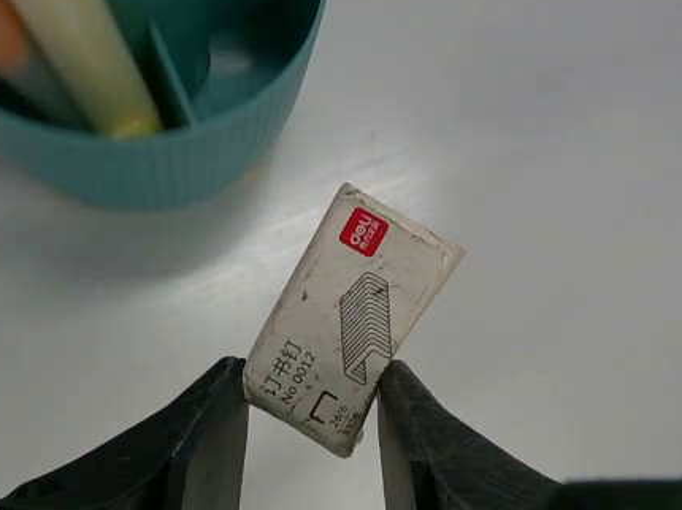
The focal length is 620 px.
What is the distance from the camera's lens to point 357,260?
0.13 meters

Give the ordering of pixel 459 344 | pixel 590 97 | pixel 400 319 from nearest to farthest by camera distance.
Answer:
1. pixel 400 319
2. pixel 459 344
3. pixel 590 97

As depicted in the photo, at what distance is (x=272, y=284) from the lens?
0.958 feet

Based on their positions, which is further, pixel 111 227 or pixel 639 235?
pixel 639 235

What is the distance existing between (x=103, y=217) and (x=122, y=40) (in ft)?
0.34

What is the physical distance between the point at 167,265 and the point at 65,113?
0.286 feet

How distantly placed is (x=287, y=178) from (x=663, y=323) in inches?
8.45

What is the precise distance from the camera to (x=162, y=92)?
231 mm

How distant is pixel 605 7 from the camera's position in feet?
1.25

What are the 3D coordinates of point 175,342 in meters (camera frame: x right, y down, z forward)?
(-0.074, 0.040, 0.275)

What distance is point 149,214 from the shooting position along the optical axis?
289 mm

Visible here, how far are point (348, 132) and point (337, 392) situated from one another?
211mm

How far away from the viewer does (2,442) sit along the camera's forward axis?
0.25m

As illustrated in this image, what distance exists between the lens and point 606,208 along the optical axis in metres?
0.34

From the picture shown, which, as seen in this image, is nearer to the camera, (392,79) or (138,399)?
(138,399)

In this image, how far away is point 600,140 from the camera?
1.163 feet

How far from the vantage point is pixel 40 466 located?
25.0cm

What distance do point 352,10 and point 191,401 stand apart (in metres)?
0.28

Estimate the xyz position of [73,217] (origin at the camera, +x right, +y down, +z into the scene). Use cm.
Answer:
(-12.1, -1.7, 28.1)

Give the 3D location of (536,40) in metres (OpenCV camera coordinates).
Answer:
(0.112, -0.122, 0.363)

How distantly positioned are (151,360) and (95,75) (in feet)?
0.41

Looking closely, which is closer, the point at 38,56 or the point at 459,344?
the point at 38,56

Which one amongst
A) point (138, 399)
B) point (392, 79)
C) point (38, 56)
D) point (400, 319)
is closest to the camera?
point (400, 319)
